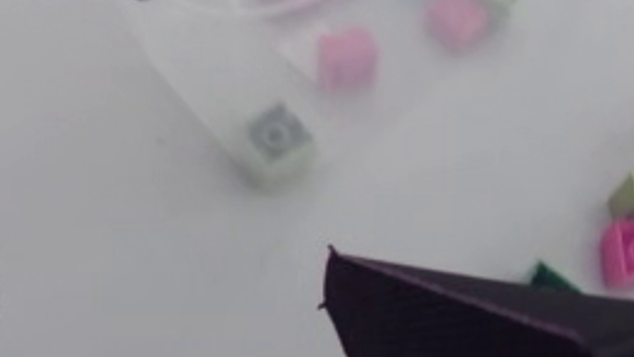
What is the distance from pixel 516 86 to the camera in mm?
346

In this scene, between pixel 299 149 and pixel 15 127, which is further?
pixel 15 127

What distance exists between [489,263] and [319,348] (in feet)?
0.33

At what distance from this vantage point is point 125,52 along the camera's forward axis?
0.35 metres

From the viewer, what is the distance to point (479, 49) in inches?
14.17

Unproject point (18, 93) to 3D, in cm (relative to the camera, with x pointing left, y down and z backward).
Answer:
(20.1, -5.7, -33.0)

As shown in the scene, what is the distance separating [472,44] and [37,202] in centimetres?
29.8

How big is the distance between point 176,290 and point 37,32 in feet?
0.75

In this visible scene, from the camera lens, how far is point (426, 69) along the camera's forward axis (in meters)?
0.35

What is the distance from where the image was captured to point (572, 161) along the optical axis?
1.047 feet

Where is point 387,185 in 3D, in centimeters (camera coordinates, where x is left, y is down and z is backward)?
(-4.0, 0.4, -30.7)

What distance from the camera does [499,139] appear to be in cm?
32.5

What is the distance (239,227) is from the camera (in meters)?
0.29

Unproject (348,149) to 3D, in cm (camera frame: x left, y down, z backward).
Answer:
(-1.8, -1.6, -31.7)

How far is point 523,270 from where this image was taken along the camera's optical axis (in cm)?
28.6

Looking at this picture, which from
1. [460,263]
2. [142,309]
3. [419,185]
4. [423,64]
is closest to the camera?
[142,309]

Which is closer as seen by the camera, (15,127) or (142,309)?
(142,309)

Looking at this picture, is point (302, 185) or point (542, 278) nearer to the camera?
point (542, 278)

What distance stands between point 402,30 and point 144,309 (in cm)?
24.2

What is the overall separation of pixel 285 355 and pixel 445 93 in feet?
0.61

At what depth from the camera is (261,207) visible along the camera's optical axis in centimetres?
29.8

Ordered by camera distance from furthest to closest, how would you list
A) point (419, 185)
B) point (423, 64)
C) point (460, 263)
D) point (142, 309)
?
point (423, 64) > point (419, 185) > point (460, 263) > point (142, 309)

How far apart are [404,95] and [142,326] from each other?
20.3cm
